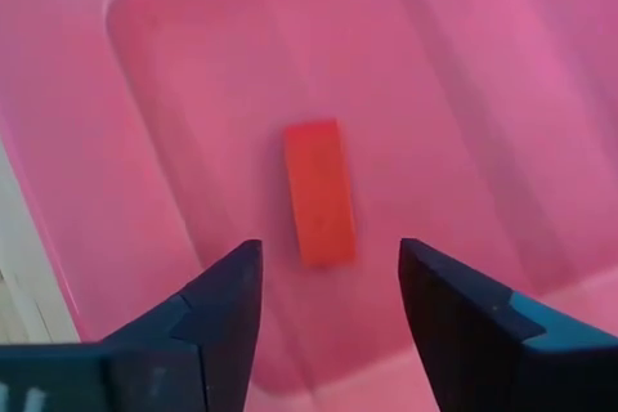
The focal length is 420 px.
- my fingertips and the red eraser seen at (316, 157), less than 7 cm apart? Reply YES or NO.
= YES.
